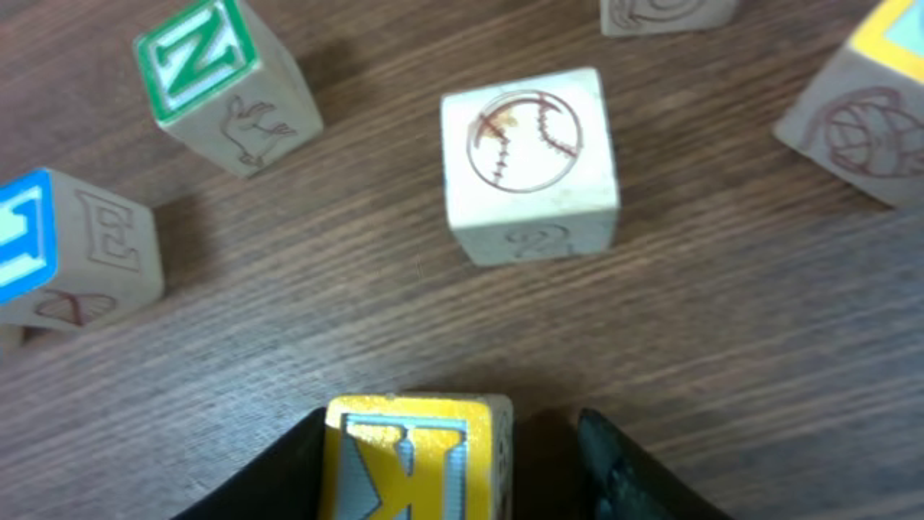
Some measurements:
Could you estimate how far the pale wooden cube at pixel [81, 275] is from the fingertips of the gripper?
roughly 98 millimetres
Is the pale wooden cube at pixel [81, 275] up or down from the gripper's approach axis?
up
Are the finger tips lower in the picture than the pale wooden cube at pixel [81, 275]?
yes
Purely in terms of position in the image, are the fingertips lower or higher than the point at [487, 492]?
higher
